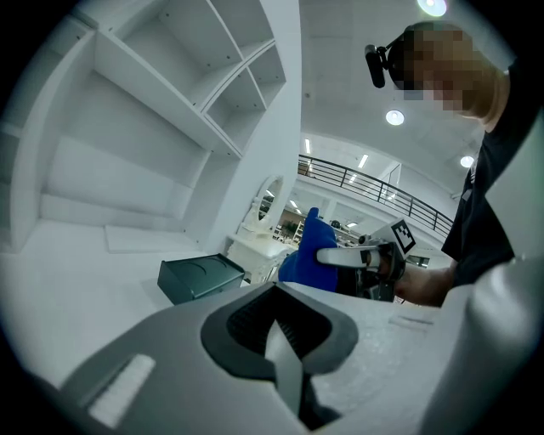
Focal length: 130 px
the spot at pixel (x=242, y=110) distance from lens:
61.3 cm
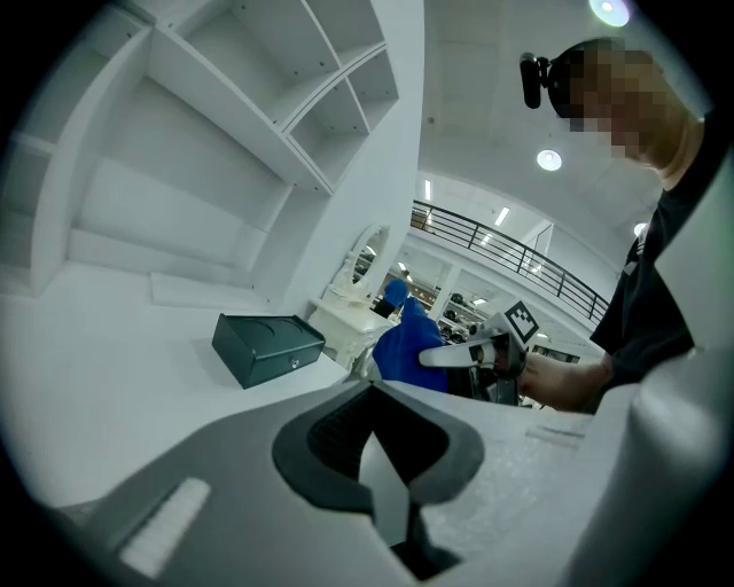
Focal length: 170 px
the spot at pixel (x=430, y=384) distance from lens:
20.1 cm
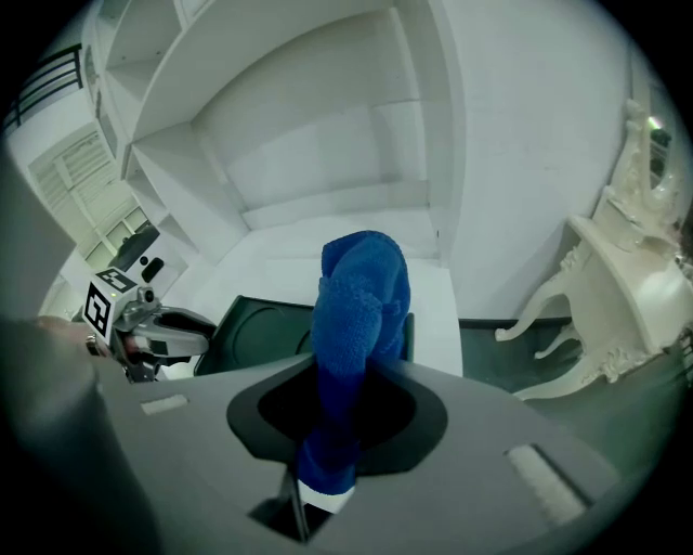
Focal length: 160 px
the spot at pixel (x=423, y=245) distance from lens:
30.1 cm
